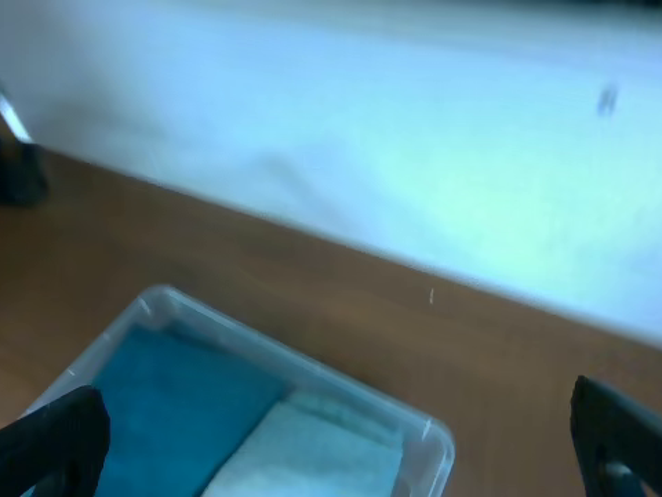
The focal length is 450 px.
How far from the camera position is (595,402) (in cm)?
8.7

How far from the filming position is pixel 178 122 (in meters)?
0.749

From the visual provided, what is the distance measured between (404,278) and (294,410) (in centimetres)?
33.8

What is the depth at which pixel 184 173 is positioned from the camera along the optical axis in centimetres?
84.3

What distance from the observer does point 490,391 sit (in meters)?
0.606

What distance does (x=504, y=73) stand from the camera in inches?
19.11

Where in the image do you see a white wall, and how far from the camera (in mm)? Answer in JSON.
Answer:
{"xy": [407, 152], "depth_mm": 607}

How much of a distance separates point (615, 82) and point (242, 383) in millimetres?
490

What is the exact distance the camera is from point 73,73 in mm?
776

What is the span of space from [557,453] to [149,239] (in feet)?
2.304

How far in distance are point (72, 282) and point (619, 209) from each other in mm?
800

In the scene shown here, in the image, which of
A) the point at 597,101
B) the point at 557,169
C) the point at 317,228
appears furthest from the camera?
the point at 317,228

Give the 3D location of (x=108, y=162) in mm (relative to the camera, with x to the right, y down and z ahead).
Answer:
(-468, -181, 924)

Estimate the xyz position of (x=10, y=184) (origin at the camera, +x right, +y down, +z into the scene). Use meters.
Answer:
(-0.307, -0.062, 0.418)

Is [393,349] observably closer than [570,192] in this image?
No

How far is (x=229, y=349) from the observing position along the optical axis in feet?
1.701

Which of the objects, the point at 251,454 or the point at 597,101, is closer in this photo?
the point at 251,454

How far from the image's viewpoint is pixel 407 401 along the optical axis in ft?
1.952
